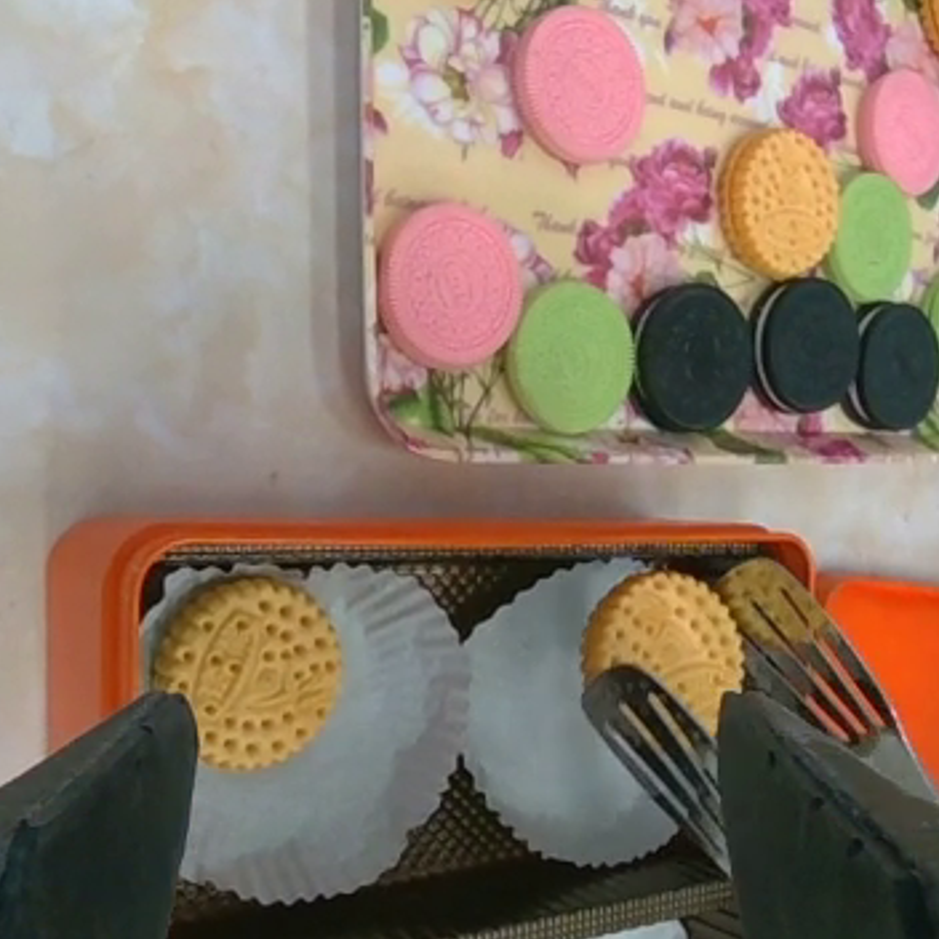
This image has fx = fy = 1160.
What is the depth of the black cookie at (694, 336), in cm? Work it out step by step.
True size ~ 4.5 cm
Opposite edges: (694, 284), (694, 430)
Size in the image = 430 - 284 = 146 px
Distance from the camera = focal length * true size / size in the image = 1160 * 4.5 / 146 = 35.8 cm
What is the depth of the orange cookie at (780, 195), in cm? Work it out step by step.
True size ~ 4.8 cm
Opposite edges: (780, 129), (780, 278)
Size in the image = 278 - 129 = 149 px
Distance from the camera = focal length * true size / size in the image = 1160 * 4.8 / 149 = 37.4 cm
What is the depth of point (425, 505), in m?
0.327
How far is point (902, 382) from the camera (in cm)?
41.4
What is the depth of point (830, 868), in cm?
10.3
